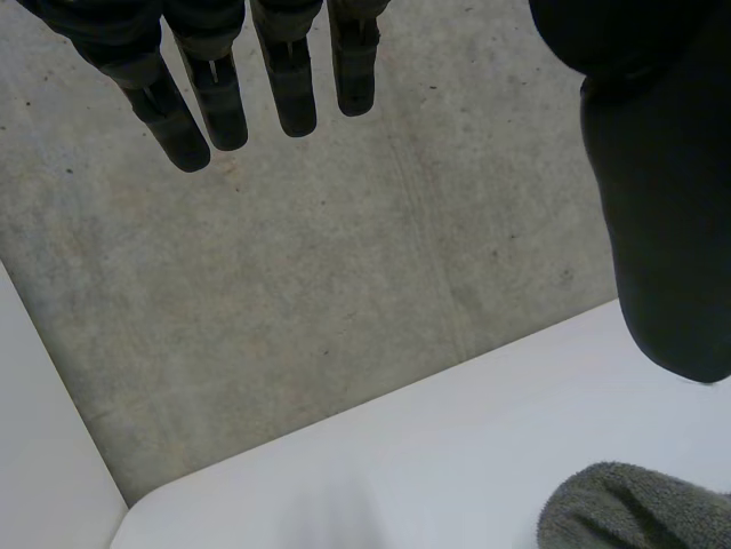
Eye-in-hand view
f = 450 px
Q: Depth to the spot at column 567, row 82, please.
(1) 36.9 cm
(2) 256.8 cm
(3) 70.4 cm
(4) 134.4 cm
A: 3
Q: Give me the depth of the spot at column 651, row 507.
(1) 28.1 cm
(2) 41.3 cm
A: 1
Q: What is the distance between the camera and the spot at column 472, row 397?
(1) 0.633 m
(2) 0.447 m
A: 1
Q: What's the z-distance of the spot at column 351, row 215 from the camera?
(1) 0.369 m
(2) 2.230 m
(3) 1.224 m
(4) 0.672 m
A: 4
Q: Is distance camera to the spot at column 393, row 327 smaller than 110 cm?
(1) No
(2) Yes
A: 2
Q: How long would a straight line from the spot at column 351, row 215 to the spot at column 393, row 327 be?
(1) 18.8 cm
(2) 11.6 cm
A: 1
